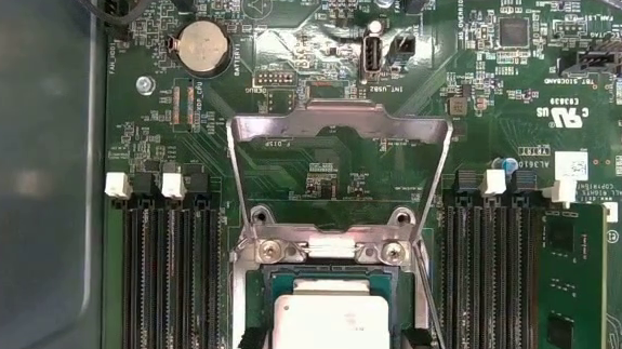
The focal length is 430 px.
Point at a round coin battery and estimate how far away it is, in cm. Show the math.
Location: (202, 48)
Opposite edges: (182, 26), (224, 68)
Span in the image = sqrt((224 - 182)^2 + (68 - 26)^2) = 59 px
True span: about 2.3 cm
Depth = focal length * true span / span in the image = 430 * 2.3 / 59 = 16.8 cm
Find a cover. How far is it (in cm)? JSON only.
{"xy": [341, 120], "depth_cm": 16.6}
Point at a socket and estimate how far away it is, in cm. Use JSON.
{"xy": [330, 270], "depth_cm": 16.3}
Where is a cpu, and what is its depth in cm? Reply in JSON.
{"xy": [330, 338], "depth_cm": 15.5}
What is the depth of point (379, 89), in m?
0.17
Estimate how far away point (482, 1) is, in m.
0.17
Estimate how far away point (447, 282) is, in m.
0.17
